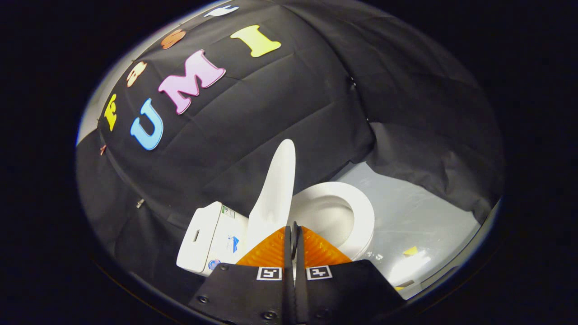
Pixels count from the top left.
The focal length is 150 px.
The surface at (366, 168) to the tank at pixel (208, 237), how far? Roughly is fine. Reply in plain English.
approx 114 cm

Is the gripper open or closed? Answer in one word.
Closed

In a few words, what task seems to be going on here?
Handling a toilet's lid or seat

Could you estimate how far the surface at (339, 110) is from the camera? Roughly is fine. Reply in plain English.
77 cm from the camera.

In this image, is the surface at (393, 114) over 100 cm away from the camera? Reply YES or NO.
NO

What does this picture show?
A fisheye view from a gripper with orange fingers shows a small white toilet with its lid up, in front of black fabric with colourful letters on it.

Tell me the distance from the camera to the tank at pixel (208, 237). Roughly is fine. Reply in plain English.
36 cm from the camera.

